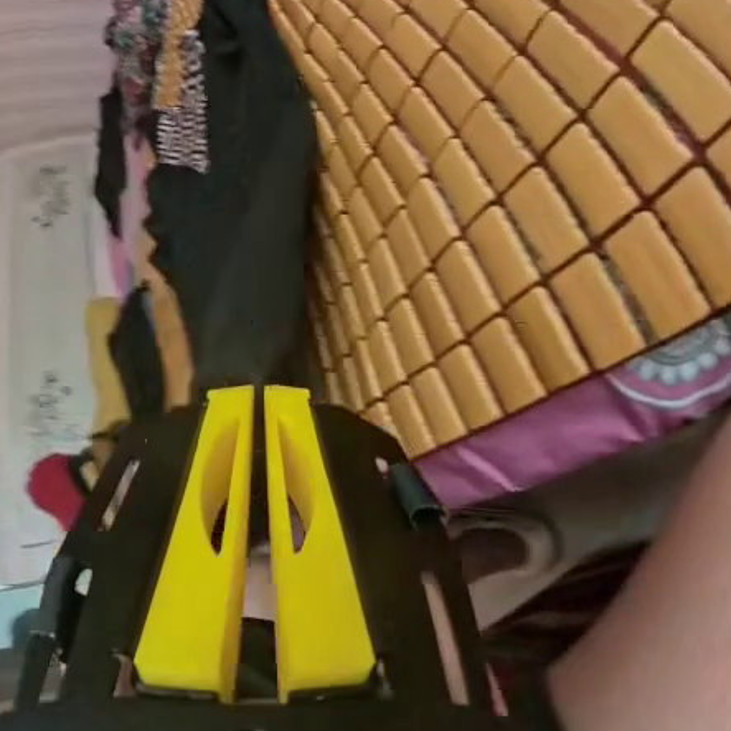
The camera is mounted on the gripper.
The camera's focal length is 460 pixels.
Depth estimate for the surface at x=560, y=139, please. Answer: I'd say 5.8 in.
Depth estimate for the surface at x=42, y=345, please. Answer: I'd say 48.1 in.
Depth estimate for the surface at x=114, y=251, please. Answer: I'd say 55.4 in.
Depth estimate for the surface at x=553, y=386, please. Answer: I'd say 6.5 in.
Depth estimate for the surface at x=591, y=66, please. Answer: I'd say 5.1 in.
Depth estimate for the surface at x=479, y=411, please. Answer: I'd say 7.7 in.
